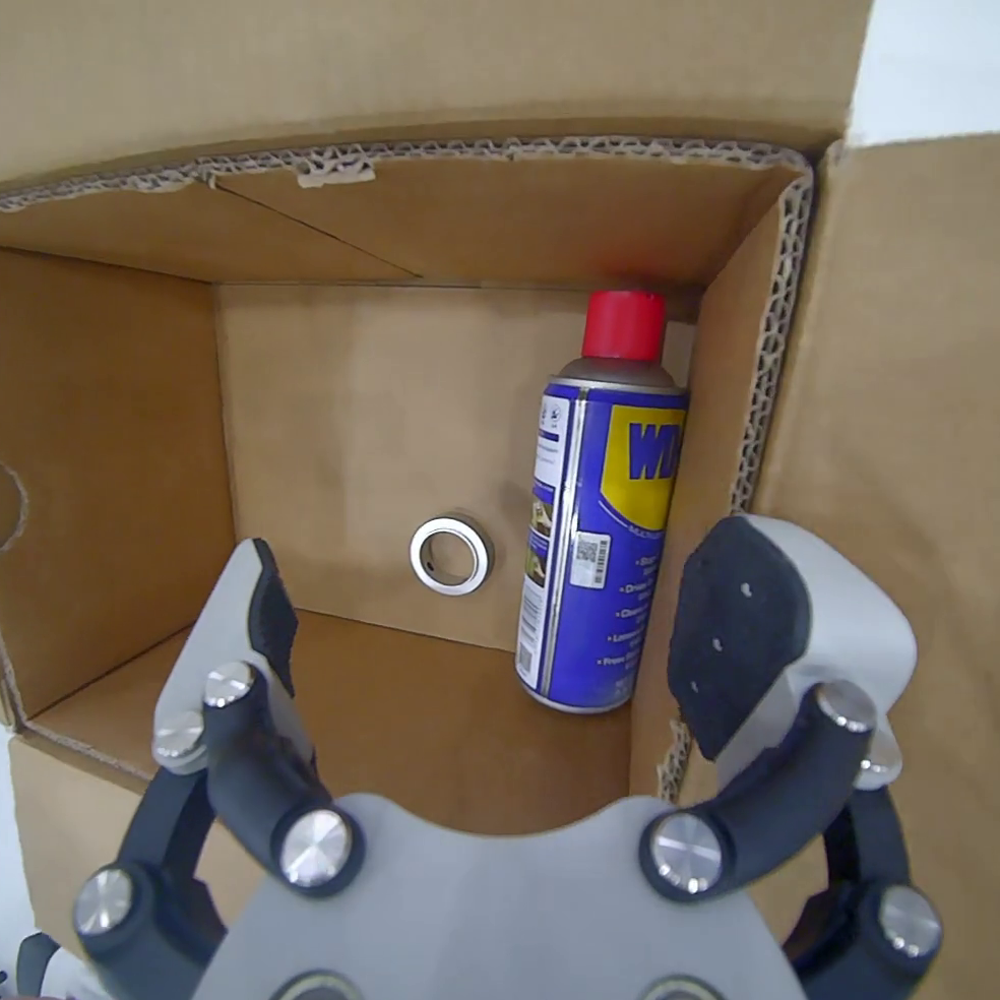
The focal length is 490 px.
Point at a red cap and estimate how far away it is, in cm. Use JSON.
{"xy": [625, 322], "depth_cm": 20.2}
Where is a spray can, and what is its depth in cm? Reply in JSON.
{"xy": [612, 415], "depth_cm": 19.7}
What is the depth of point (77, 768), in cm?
21.7
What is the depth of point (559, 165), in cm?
10.5
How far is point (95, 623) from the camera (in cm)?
26.3
